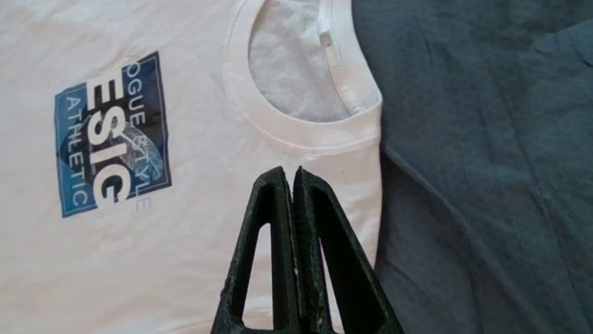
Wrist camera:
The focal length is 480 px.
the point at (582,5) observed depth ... 37.4 centimetres
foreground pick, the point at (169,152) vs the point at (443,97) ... the point at (443,97)
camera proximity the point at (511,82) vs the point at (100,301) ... the point at (511,82)
